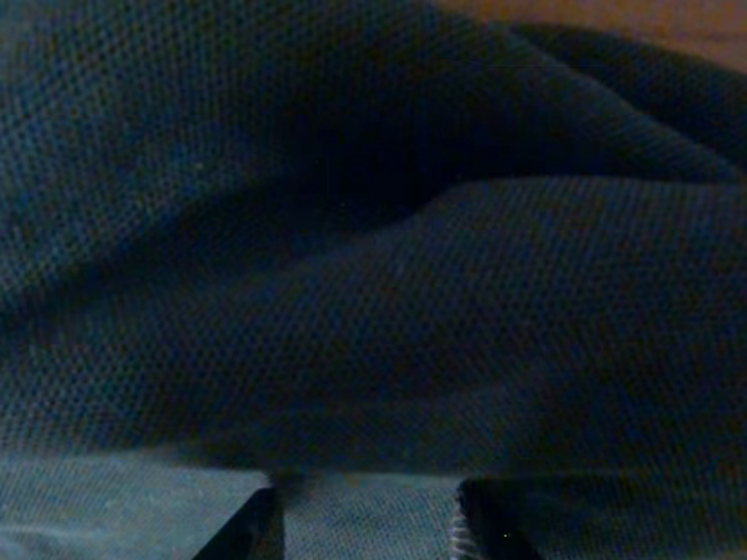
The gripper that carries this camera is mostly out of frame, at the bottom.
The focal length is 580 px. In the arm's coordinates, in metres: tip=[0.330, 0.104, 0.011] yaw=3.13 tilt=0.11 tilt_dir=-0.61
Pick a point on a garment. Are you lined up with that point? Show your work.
Garment: pixel (343, 253)
Spot straight below the gripper: (371, 504)
Gap right in the image: about -0.003 m
Gap up in the image: about 0.048 m
Image right, in the arm's axes = (cos(yaw), sin(yaw)) = (cos(3.13), sin(3.13)) = (-1.000, 0.012)
Image up, in the arm's axes = (-sin(yaw), cos(yaw)) = (-0.012, -1.000)
Move = gap right * image right + gap up * image up = -0.003 * (-1.000, 0.012) + 0.048 * (-0.012, -1.000) = (0.002, -0.048) m
Goal = tip + move = (0.330, 0.104) + (0.002, -0.048) = (0.332, 0.056) m
Length of the move = sqrt(0.002^2 + (-0.048)^2) = 0.048 m
Lined up (within 0.02 m)? 0.048 >= 0.02, so no
